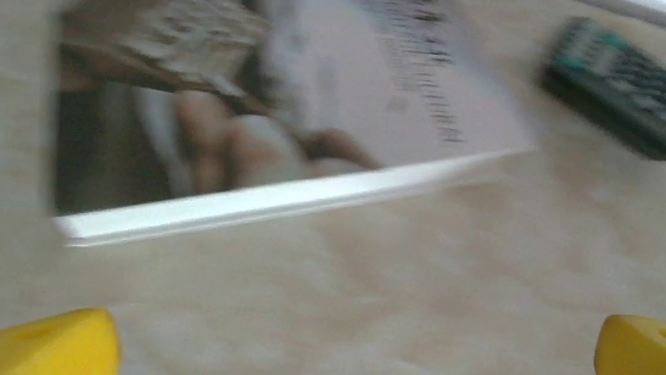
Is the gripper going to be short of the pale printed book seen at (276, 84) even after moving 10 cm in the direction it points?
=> Yes.
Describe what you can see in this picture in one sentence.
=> A blurry view from above shows a book-like item with a photo and print on its cover and a dark object with buttons on a mottled beige surface, with yellow gripper tips at the bottom corners.
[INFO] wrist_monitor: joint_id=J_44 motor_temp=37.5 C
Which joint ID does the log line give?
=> J_44
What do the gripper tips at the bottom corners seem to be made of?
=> Yellow plastic or rubber
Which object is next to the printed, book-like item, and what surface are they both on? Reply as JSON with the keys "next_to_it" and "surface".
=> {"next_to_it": "dark object with buttons", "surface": "mottled beige surface"}
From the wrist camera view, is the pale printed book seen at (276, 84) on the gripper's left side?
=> Yes.
